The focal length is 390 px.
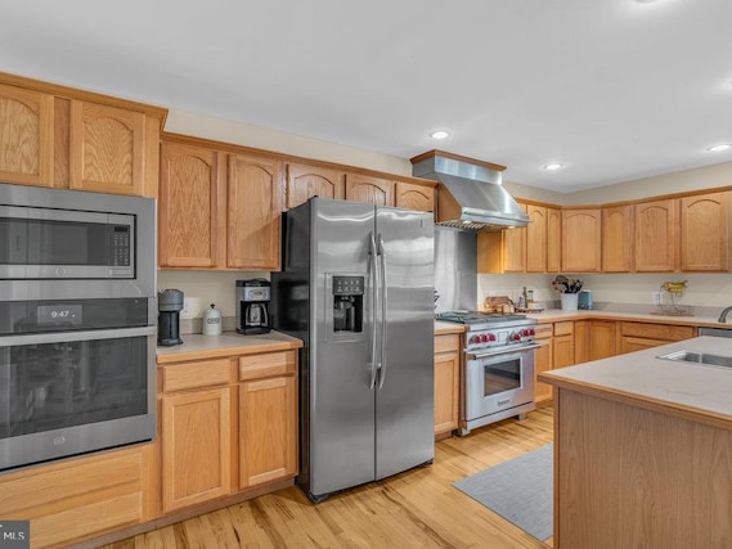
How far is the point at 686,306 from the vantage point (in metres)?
4.27

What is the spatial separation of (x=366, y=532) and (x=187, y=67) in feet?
8.82

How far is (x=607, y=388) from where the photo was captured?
1526 mm

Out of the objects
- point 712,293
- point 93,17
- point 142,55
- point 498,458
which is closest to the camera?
point 93,17

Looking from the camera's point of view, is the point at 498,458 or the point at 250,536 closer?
the point at 250,536

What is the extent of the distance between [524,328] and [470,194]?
1342 mm

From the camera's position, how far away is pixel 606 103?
2.62m

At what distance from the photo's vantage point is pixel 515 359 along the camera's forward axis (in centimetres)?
363

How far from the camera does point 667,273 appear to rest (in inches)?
168

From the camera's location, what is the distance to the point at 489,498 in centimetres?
239

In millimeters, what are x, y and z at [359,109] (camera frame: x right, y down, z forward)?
(-47, -1120, 2666)

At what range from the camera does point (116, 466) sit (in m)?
1.88

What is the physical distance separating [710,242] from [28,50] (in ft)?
17.8

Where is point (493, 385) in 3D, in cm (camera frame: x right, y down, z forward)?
(111, 97, 346)

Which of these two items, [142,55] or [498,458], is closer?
[142,55]

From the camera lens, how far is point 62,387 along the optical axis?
175 cm

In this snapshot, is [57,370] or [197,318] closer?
[57,370]

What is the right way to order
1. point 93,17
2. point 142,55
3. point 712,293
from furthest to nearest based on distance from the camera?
point 712,293 > point 142,55 > point 93,17

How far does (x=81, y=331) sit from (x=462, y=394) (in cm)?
270

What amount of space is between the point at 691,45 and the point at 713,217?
2.62 m

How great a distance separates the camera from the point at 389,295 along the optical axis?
2.59 m

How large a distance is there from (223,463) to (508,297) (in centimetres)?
360

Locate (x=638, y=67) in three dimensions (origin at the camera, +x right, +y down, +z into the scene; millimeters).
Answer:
(1466, -1116, 2165)
